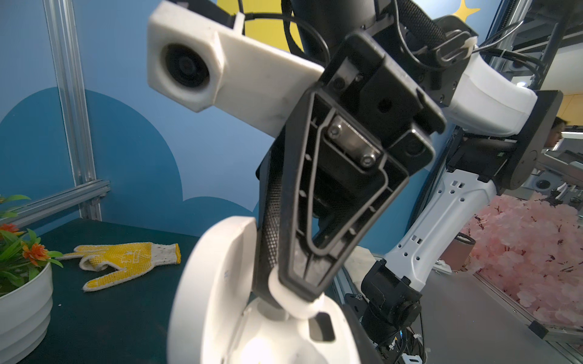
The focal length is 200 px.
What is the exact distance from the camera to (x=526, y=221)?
67.7 cm

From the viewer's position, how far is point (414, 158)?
0.331 feet

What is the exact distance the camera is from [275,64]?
3.97 inches

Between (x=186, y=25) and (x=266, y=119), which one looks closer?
(x=186, y=25)

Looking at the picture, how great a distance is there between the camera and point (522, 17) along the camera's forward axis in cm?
51.5

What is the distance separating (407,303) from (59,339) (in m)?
0.537

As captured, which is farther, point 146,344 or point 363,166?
point 146,344

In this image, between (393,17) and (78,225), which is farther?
(78,225)

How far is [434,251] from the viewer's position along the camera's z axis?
33.1cm

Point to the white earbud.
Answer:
(291, 301)

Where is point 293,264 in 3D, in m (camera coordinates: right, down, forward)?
(0.002, 0.021, 0.073)

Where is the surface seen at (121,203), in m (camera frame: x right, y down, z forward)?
(-0.491, 0.002, 0.605)

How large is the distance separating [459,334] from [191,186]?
30.15 inches

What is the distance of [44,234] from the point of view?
49.2 centimetres

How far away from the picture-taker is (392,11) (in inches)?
5.48

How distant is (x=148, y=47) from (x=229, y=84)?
36 mm

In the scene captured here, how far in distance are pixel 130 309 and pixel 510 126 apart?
0.630 metres

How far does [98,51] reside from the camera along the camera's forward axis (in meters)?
0.477
